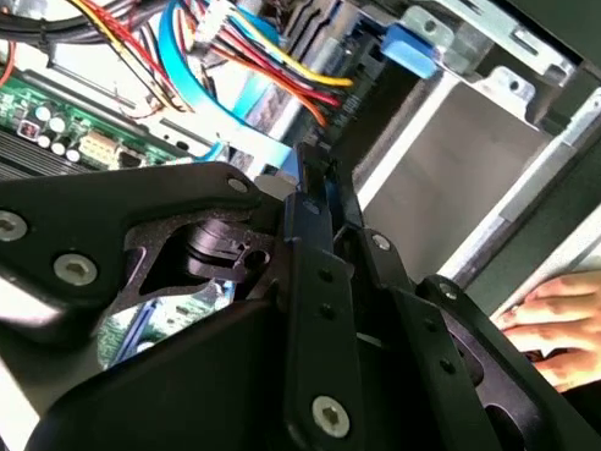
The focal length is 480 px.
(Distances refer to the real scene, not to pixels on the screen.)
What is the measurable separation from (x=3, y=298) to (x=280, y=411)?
4.1 centimetres

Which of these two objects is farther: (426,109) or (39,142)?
(39,142)

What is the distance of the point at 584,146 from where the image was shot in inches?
6.25

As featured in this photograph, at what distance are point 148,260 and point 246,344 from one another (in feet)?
0.099

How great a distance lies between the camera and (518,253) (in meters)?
0.174

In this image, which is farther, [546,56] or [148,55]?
[148,55]

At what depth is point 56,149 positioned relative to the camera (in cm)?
28.5

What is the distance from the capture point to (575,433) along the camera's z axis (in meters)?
0.091

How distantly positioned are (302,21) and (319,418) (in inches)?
7.73

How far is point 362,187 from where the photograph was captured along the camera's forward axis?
177mm

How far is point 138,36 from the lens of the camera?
0.807ft

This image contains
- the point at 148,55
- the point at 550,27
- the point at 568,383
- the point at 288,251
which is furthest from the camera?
the point at 568,383

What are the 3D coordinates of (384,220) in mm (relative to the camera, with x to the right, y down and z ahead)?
(49, -3, 287)

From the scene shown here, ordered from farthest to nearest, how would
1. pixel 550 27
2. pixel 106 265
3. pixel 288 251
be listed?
pixel 550 27 → pixel 288 251 → pixel 106 265

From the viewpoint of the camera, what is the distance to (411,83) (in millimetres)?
160

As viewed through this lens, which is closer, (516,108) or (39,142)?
(516,108)

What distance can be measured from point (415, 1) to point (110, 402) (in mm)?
136

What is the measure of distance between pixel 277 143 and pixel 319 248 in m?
0.076

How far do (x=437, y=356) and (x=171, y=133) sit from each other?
0.260 m

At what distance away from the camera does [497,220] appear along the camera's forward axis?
0.571 feet

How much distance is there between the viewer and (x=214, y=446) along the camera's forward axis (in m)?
0.062

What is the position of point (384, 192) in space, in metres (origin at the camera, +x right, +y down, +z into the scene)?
(0.052, -0.021, 0.303)

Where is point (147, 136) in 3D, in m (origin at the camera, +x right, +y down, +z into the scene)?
(-0.098, -0.057, 0.304)
